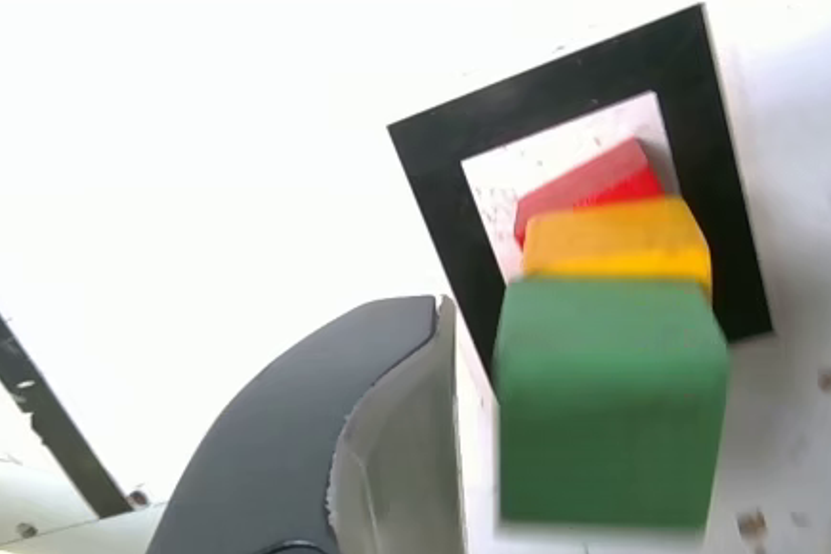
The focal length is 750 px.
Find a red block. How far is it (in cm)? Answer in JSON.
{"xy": [617, 174], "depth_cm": 20.4}
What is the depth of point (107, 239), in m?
0.266
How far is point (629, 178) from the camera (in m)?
0.198
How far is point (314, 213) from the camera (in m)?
0.250
